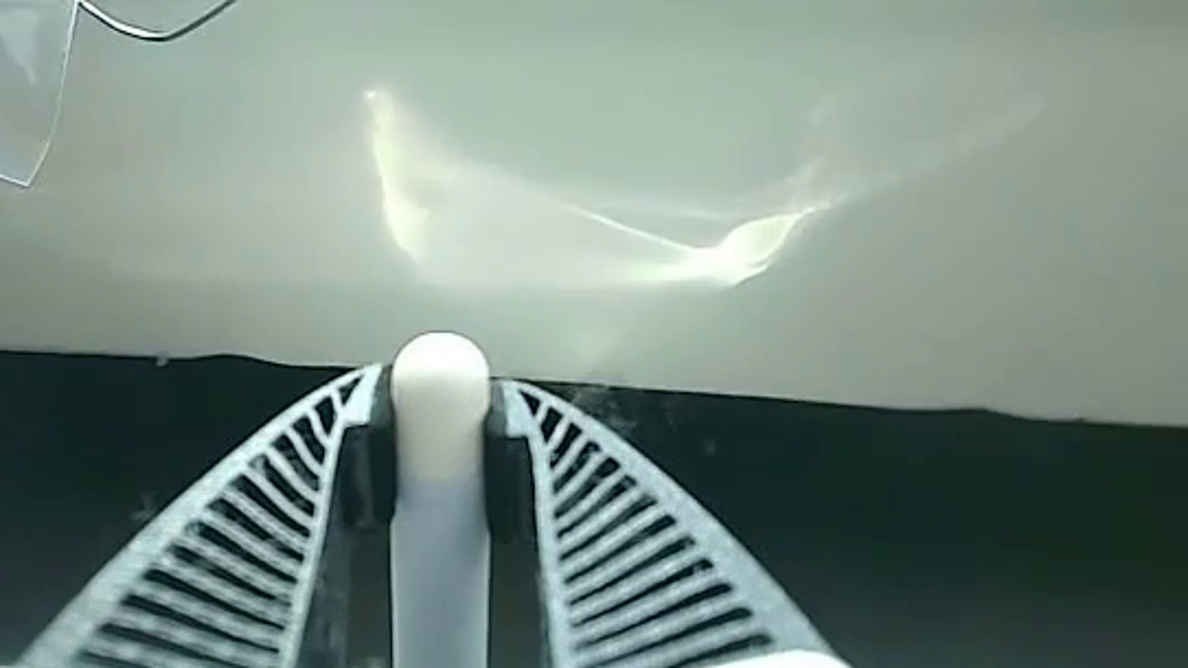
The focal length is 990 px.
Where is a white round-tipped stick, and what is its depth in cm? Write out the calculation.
Pixel: (439, 379)
Endpoints: (391, 551), (487, 551)
Apparent size = 487 - 391 = 96 px
True size ~ 1.4 cm
Distance = focal length * true size / apparent size = 990 * 1.4 / 96 = 14.4 cm
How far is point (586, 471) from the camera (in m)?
0.113
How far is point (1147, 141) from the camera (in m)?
0.375
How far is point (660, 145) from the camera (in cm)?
41.7
